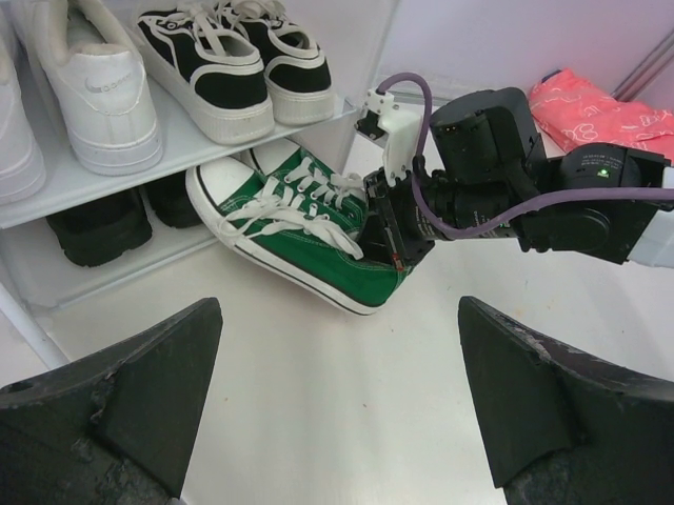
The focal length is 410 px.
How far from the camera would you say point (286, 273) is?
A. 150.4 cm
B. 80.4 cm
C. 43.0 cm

C. 43.0 cm

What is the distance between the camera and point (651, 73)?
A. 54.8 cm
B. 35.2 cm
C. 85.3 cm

C. 85.3 cm

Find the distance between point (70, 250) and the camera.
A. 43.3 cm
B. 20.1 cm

A. 43.3 cm

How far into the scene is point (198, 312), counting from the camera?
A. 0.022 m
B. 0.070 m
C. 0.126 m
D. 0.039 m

C. 0.126 m

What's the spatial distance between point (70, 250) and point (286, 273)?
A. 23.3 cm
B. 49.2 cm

A. 23.3 cm

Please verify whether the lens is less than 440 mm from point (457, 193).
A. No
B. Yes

B. Yes

